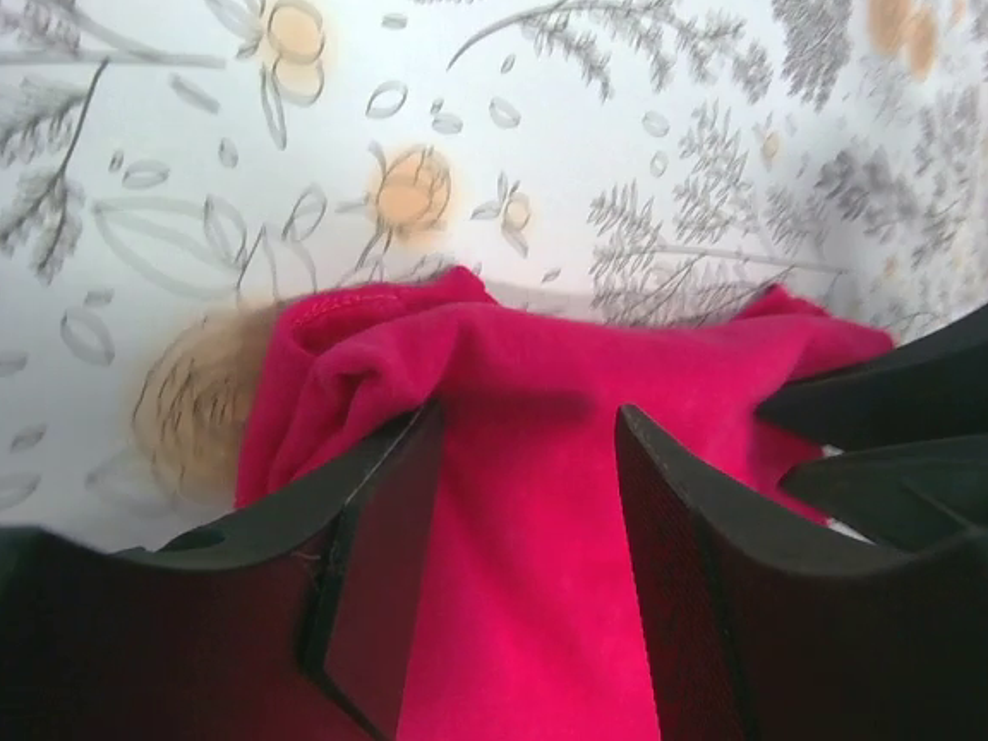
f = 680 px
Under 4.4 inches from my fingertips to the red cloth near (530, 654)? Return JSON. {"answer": true}
